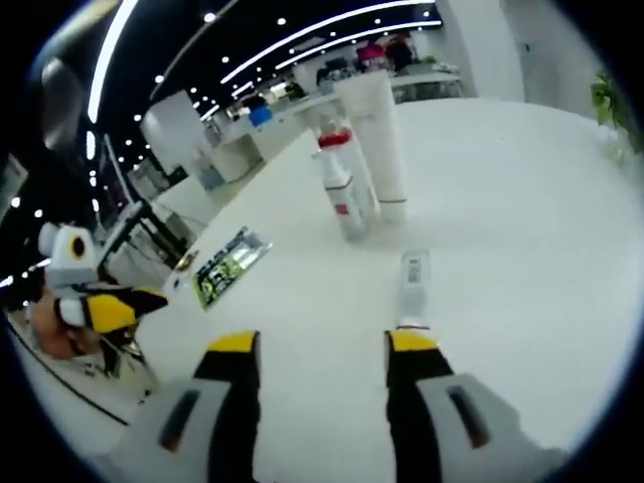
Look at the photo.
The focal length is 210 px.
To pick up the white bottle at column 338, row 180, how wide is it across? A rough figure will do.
About 0.03 m

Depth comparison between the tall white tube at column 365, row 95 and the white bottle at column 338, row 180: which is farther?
The white bottle

